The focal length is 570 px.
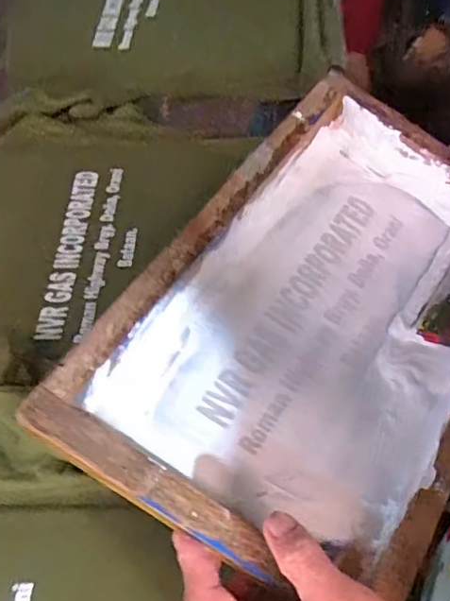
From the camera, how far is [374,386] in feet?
1.492

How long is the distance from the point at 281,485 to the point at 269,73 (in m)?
1.104

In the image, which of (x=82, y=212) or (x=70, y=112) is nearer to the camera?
(x=82, y=212)

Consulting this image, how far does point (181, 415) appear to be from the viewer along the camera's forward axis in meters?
0.429

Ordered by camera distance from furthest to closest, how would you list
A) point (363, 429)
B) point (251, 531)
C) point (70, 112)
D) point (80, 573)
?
1. point (70, 112)
2. point (80, 573)
3. point (363, 429)
4. point (251, 531)

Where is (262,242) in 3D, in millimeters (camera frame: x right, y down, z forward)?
(37, -51, 520)

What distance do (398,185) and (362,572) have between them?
1.218ft

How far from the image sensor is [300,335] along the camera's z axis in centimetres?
47.7

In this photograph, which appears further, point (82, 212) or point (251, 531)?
point (82, 212)

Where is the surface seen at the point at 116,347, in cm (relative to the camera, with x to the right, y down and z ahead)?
(-7.2, 3.4, 40.7)

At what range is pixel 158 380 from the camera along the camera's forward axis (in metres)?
0.439

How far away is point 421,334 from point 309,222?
0.149 meters

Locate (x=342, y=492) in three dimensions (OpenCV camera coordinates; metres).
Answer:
(0.089, 0.144, 0.408)

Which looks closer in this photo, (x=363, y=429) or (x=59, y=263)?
(x=363, y=429)

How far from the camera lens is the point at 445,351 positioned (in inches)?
18.02

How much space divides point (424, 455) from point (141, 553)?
255 mm

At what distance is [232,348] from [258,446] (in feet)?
0.274

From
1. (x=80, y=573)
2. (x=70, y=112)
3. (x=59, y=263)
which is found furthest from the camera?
(x=70, y=112)

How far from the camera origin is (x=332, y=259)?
1.697 feet

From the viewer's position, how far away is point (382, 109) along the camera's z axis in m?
0.551

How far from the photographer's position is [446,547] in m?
0.444

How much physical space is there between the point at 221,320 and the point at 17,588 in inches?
10.82

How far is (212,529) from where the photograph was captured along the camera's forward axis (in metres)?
0.352
